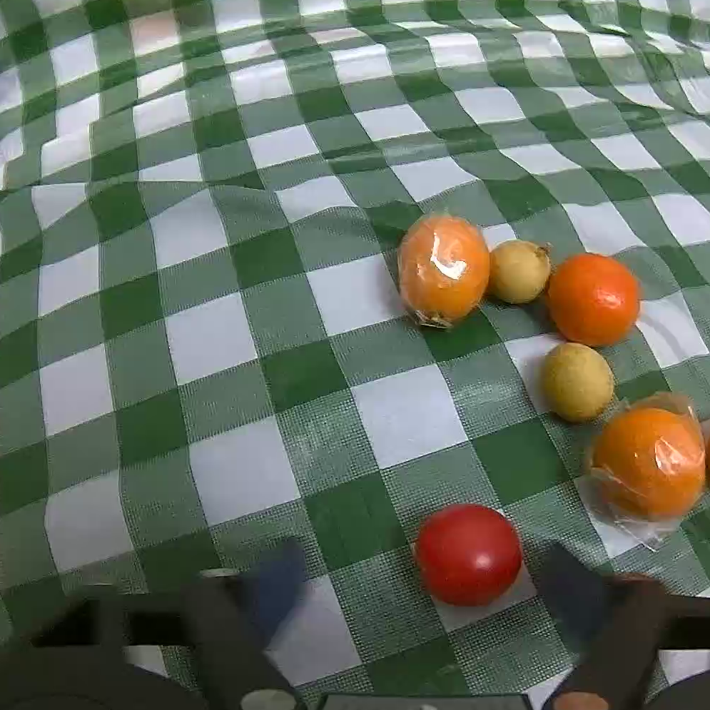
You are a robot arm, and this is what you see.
width of the red tomato ... 1.2 in
the red tomato camera range ... 5.7 in
the small yellow fruit at (x=575, y=374) est. width ... 1.0 in
